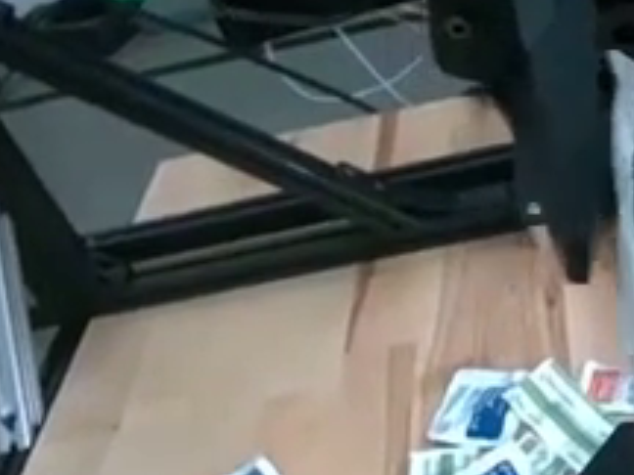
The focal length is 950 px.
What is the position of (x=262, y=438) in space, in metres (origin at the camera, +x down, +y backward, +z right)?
(0.108, -0.528, -0.027)

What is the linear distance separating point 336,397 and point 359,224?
12.3 centimetres

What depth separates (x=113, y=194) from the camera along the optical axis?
794 mm

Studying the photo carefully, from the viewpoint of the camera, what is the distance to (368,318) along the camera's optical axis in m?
0.576

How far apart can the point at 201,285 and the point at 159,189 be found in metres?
0.146

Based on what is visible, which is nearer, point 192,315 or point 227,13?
point 227,13

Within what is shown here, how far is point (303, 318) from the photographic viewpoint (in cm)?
59.8

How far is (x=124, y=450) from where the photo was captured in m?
0.562

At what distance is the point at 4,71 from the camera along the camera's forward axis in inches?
24.34

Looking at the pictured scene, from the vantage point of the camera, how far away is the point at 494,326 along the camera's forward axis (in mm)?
527

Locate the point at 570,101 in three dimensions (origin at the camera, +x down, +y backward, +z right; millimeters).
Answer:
(-21, -142, 38)

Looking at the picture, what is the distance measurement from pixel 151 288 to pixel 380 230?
0.156 meters

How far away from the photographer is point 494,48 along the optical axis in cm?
18.5

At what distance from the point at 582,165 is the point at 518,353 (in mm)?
381

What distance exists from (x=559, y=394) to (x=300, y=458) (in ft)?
0.454

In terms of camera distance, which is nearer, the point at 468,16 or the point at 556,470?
the point at 468,16

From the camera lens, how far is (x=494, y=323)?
20.85 inches

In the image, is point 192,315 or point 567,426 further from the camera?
point 192,315

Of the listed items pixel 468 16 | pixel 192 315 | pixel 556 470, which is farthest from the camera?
pixel 192 315

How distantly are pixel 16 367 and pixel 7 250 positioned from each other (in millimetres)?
70

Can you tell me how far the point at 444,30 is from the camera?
189 millimetres

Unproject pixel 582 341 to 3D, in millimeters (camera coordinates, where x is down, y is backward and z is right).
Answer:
(55, -493, 141)

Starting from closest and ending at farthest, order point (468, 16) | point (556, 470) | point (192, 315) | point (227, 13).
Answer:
point (468, 16)
point (227, 13)
point (556, 470)
point (192, 315)
